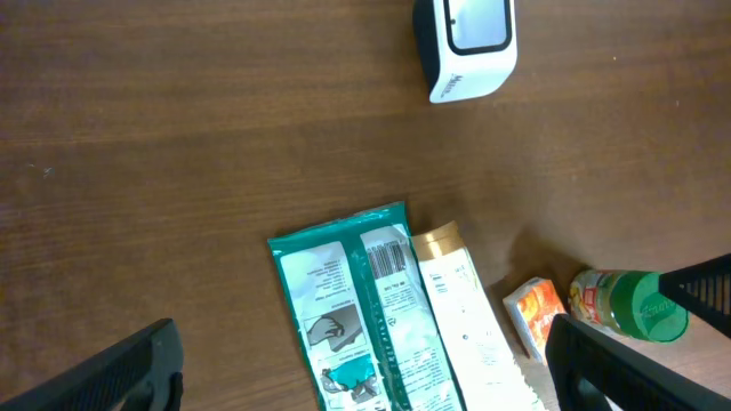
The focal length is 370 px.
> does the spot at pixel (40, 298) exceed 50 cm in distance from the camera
no
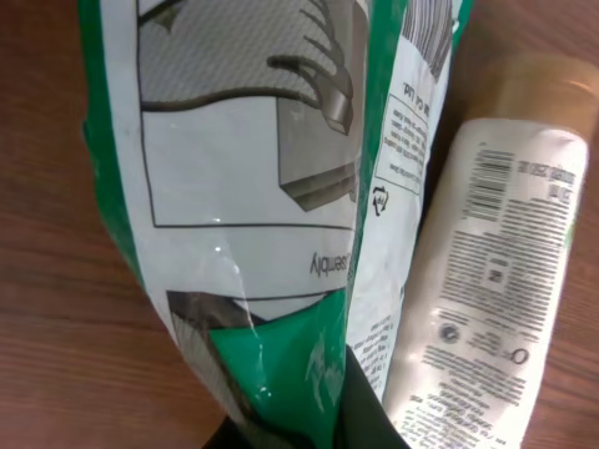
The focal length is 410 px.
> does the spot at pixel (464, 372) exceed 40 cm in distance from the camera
no
